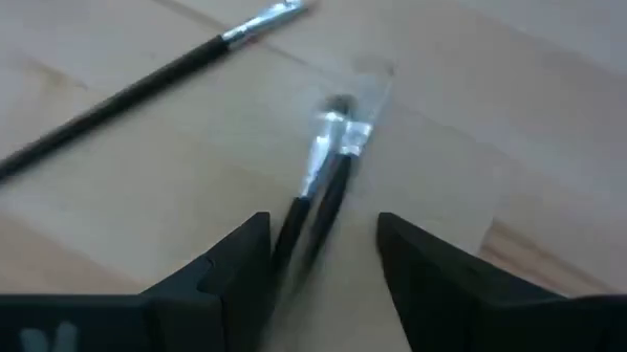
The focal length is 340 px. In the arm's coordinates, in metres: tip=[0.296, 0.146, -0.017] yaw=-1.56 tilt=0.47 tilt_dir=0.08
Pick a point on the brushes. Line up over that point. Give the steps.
Brushes: at (334, 188)
Where the gripper would land: (325, 222)
Gap right in the image ≈ 0.003 m
Gap up in the image ≈ 0.011 m
Image right, in the arm's axes = (cos(yaw), sin(yaw)) = (cos(-1.56), sin(-1.56)) = (0.011, -1.000)
Image up, in the arm's axes = (-sin(yaw), cos(yaw)) = (1.000, 0.011)
Move = gap right × image right + gap up × image up = 0.003 × (0.011, -1.000) + 0.011 × (1.000, 0.011) = (0.011, -0.003) m
Goal = tip + move = (0.296, 0.146) + (0.011, -0.003) = (0.307, 0.143) m
Length of the move = √(0.011² + (-0.003)²) = 0.011 m
Lined up already (within 0.02 m)? 0.011 < 0.02, so yes
